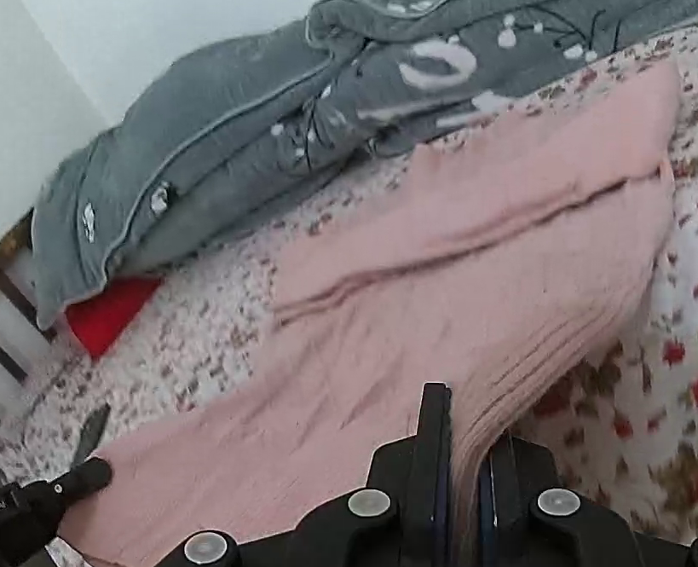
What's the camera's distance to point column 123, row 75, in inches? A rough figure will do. About 49 in.
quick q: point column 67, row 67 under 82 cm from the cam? No.
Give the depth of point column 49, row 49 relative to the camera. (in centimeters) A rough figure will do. About 126 cm.
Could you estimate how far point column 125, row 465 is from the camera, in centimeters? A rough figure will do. About 32 cm.
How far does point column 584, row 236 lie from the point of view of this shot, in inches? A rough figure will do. About 11 in.
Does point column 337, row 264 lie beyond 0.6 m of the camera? No.
